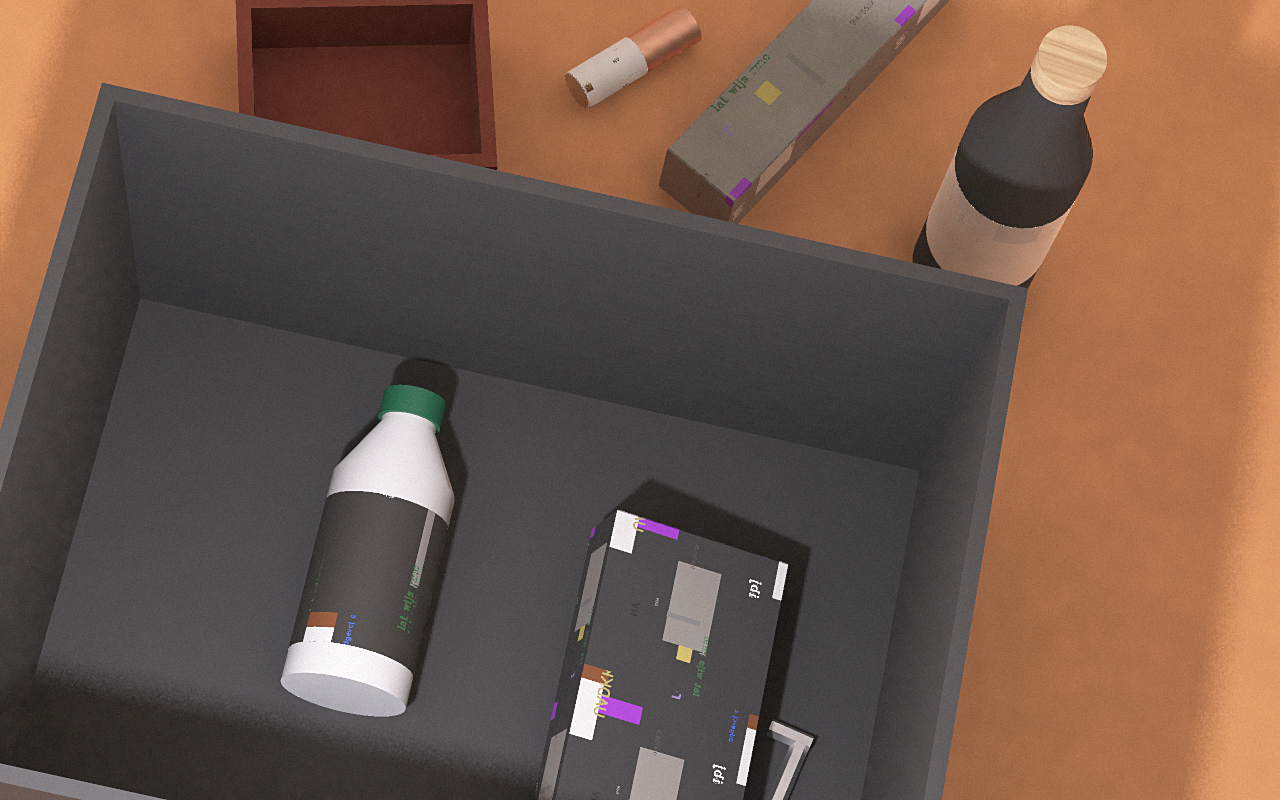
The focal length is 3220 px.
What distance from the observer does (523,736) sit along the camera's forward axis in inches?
58.89

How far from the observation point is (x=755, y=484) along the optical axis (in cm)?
155.1

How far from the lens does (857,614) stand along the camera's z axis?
1.532 meters

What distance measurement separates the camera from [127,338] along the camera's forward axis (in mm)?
1542

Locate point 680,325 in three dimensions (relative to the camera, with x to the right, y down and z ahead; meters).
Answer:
(0.018, -0.034, 1.454)

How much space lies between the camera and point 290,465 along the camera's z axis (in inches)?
60.31

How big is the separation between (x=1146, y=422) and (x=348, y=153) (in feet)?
1.482

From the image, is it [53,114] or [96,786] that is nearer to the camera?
[96,786]

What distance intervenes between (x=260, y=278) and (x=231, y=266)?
15mm

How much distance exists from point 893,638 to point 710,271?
0.224 metres

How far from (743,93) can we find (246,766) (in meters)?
0.406

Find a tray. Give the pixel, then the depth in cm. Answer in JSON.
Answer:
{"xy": [373, 72], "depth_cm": 160.9}

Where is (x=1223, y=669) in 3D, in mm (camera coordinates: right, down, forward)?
(280, 129, 1543)

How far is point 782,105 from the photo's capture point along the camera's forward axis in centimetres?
157.8

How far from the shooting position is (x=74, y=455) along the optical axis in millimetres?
1458

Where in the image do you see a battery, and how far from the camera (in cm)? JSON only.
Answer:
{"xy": [633, 57], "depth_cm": 160.6}

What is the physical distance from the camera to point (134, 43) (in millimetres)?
1606

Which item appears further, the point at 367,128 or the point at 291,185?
the point at 367,128

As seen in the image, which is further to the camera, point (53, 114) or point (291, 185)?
point (53, 114)
